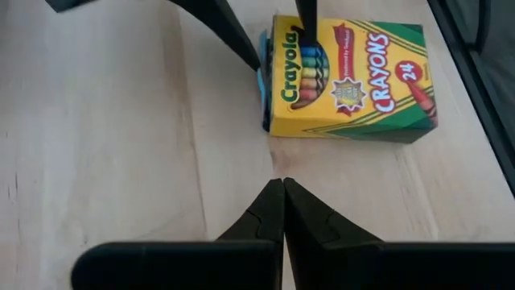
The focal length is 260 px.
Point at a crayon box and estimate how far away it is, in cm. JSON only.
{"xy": [346, 84], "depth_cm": 15.4}
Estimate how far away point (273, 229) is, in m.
0.064
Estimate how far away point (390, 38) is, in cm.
16.4
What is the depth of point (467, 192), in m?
0.165
